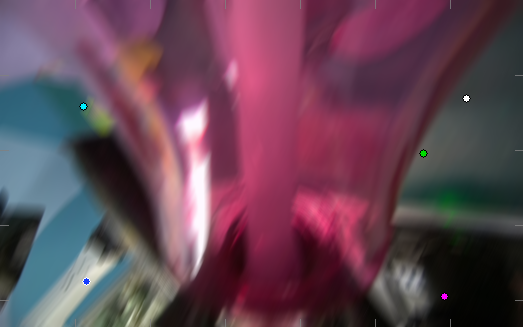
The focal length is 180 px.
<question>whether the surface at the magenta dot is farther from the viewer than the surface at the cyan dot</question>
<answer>No.</answer>
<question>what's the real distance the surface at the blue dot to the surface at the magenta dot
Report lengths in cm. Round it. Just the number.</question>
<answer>59</answer>
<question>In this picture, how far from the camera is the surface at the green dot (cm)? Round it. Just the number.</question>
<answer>16</answer>
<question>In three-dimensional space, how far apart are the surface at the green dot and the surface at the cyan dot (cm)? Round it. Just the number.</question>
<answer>66</answer>
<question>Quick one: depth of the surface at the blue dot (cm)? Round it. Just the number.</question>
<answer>39</answer>
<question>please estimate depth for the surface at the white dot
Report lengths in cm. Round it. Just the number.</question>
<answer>13</answer>
